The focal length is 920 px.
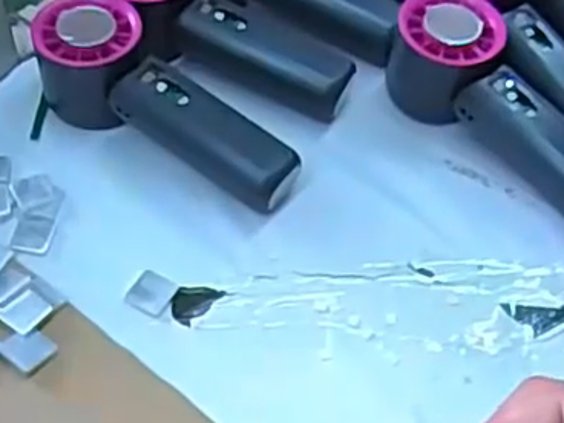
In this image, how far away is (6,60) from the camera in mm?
528

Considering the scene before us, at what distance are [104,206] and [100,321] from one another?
0.241 feet

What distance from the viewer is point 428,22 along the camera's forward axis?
0.504 m

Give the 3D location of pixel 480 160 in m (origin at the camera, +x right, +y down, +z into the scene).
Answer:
(0.110, -0.028, 0.518)

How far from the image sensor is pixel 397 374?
1.406ft

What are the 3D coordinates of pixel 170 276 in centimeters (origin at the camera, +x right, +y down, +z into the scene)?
(-5.5, 3.2, 45.3)

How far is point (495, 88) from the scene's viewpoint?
1.618 feet

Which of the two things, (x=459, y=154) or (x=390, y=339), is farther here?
(x=459, y=154)

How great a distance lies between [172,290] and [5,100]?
0.162m

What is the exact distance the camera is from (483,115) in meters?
0.498

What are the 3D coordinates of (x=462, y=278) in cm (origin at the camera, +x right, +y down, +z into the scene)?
(9.1, 3.4, 46.8)

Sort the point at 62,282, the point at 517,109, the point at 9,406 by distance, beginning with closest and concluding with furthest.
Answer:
1. the point at 9,406
2. the point at 62,282
3. the point at 517,109

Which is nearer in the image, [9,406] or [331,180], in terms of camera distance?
[9,406]

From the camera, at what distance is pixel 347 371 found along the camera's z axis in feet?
1.402

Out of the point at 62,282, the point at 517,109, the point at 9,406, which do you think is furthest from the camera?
the point at 517,109

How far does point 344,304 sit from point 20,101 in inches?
8.72

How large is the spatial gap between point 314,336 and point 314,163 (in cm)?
10.9

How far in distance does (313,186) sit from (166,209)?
8.0cm

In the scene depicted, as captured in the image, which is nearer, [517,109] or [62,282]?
[62,282]

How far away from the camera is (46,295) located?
436 mm

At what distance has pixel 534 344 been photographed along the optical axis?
44.5 centimetres

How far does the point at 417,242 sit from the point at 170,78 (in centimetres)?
15.4

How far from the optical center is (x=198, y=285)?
0.451 meters
